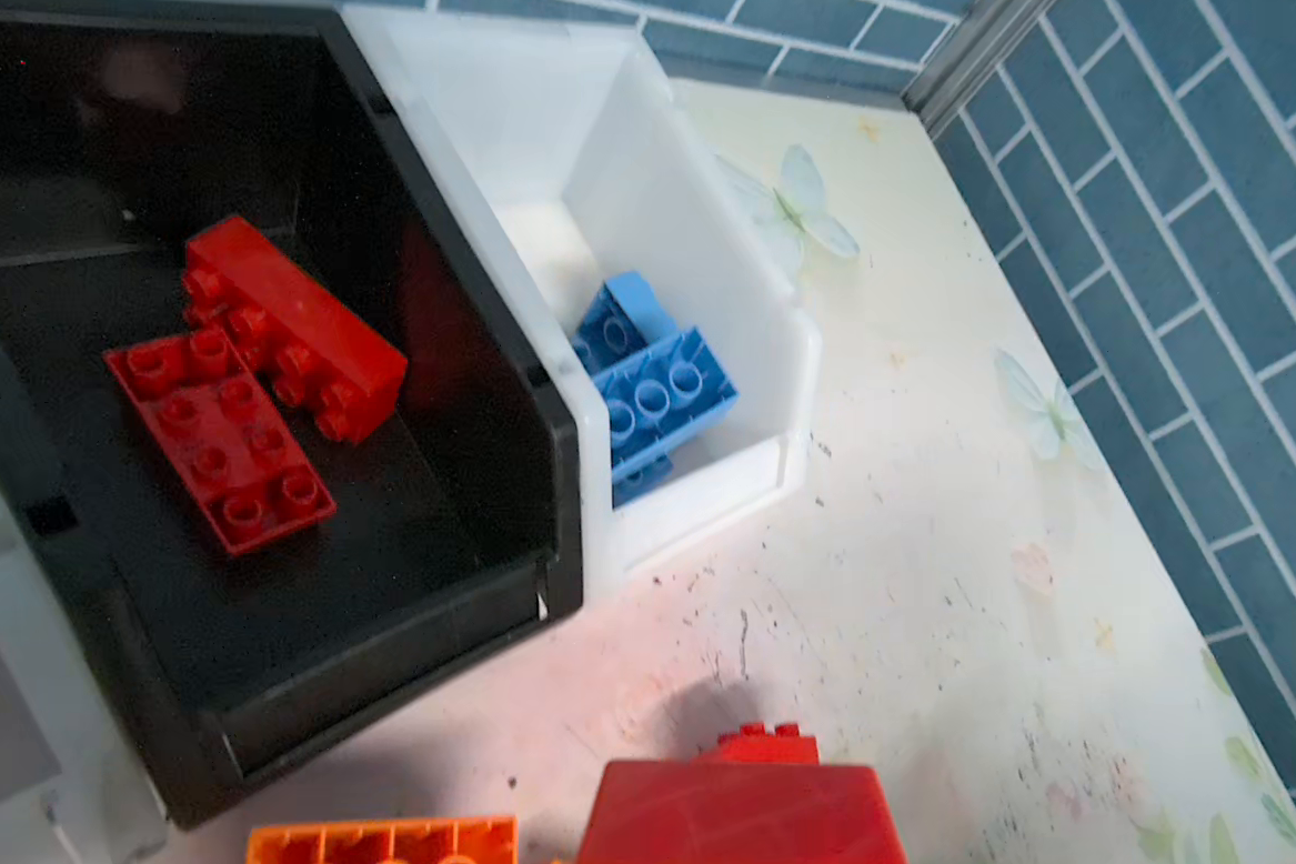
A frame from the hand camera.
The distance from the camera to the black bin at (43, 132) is 20 centimeters.
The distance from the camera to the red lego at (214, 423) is 22 centimeters.
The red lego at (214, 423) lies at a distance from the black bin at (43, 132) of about 8 centimeters.
